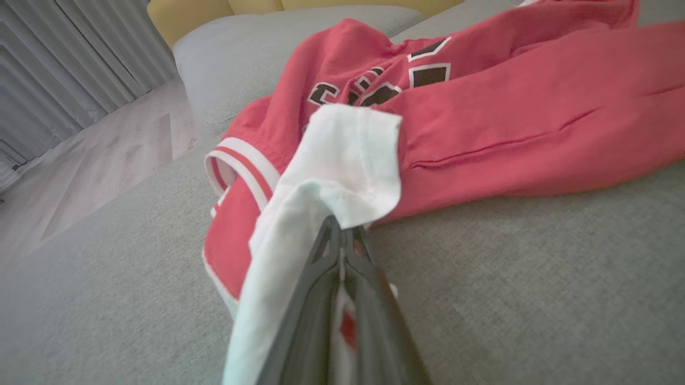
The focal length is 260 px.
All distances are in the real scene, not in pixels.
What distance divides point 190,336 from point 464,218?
146 mm

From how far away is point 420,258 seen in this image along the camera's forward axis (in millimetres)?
119

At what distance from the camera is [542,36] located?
0.541ft

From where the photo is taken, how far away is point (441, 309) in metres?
0.103

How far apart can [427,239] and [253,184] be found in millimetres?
84

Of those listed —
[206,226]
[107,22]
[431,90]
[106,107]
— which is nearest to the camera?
[431,90]

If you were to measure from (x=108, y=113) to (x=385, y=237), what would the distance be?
3.776 metres

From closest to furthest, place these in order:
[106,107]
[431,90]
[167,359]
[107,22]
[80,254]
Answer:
[167,359] < [431,90] < [80,254] < [107,22] < [106,107]

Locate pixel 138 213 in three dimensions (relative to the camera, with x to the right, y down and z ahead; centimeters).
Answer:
(-18.3, 0.9, 22.9)

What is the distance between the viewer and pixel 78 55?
238.1 centimetres

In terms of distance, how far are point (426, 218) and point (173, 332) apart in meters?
0.142

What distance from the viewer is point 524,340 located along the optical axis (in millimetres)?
90

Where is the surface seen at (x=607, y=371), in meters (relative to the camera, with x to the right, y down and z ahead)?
(0.087, 0.055, 0.079)

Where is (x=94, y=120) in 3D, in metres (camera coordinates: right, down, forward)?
(-2.660, -0.902, 2.695)

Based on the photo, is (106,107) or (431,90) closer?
(431,90)

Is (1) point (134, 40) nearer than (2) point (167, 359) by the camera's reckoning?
No

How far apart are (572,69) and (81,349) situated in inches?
12.63

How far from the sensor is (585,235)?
0.345 feet

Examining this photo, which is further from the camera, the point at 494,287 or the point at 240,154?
the point at 240,154

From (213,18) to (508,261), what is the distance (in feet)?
9.028

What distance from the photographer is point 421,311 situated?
0.105 metres

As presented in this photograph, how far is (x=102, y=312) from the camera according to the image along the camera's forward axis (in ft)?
0.513

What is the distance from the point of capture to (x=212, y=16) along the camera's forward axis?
6.832 ft
